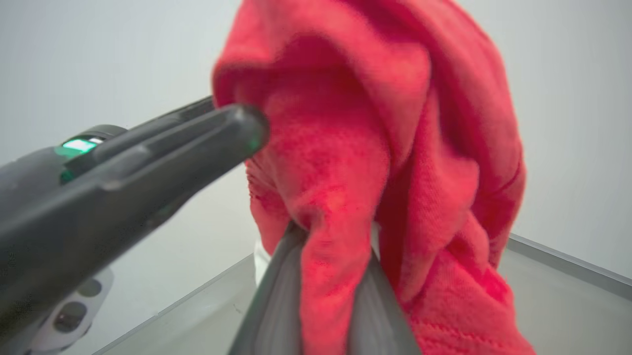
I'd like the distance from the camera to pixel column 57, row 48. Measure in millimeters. 369 millimeters
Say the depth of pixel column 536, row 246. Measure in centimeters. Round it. 66 centimeters
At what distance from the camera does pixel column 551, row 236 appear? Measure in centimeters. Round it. 63 centimeters
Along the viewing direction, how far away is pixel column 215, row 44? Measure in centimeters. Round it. 53 centimeters
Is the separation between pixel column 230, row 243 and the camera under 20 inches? Nope
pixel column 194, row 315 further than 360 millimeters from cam Yep
